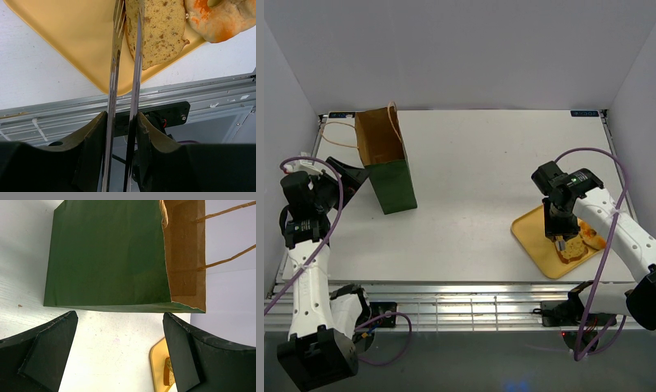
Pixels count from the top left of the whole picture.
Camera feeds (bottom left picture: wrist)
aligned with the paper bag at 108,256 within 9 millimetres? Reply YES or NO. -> NO
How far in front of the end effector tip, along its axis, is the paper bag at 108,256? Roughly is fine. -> approximately 7 centimetres
